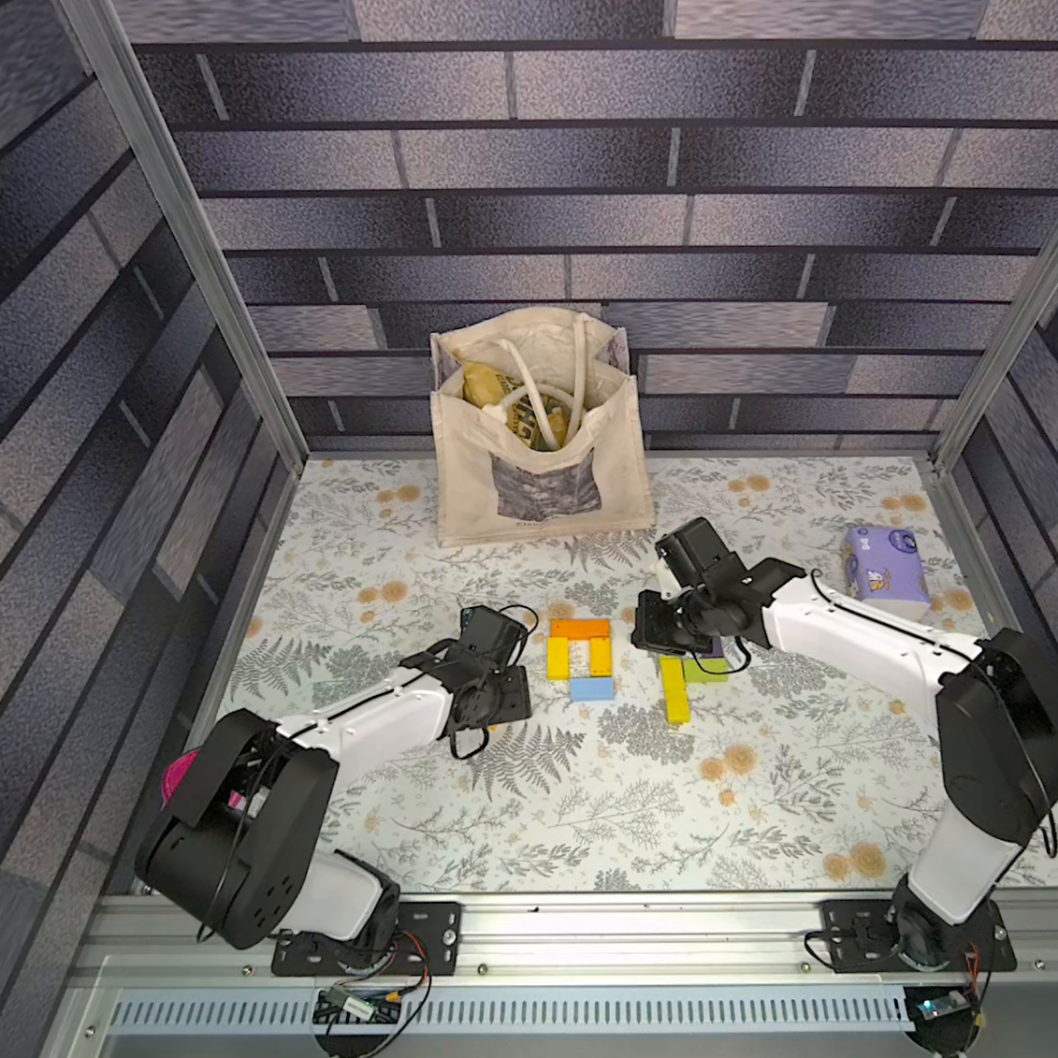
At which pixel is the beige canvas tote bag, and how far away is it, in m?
(539, 420), 0.974 m
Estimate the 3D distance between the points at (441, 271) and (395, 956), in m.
0.881
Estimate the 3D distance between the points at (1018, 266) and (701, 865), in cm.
94.9
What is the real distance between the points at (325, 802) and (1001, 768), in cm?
46.4
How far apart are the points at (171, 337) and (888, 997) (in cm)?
117.1
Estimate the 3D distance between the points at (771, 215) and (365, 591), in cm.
81.3
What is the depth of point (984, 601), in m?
1.057
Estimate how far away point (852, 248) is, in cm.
97.7
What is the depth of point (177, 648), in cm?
91.9
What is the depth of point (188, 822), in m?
0.449
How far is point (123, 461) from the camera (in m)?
0.809
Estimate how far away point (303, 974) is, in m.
0.734
